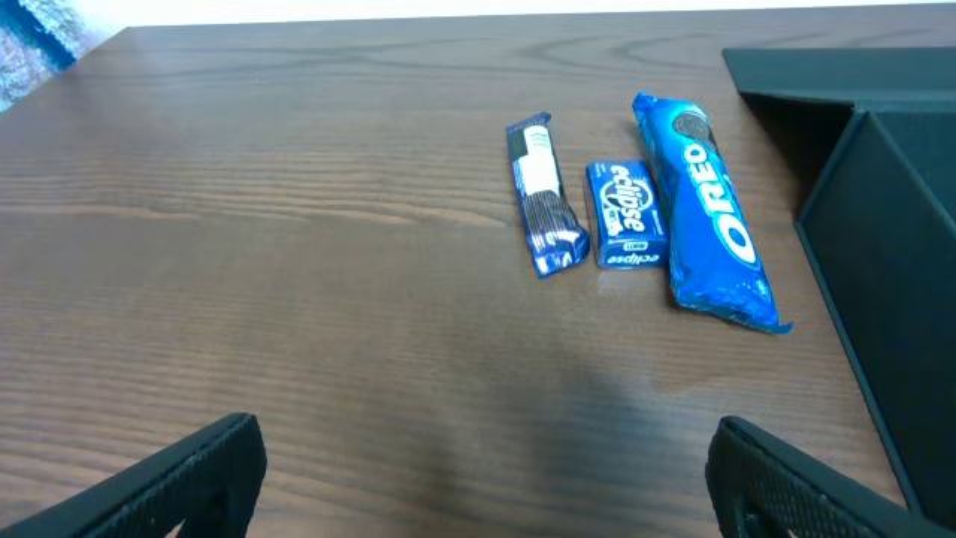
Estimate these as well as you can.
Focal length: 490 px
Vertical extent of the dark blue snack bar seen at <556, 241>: 2.8 centimeters
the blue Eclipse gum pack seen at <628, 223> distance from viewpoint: 27.7 centimeters
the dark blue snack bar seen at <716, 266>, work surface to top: 4.5 centimeters
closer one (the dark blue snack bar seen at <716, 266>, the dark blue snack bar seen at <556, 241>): the dark blue snack bar seen at <716, 266>
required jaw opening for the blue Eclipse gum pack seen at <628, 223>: 3.8 centimeters
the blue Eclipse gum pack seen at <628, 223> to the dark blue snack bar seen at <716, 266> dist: 5.8 centimeters
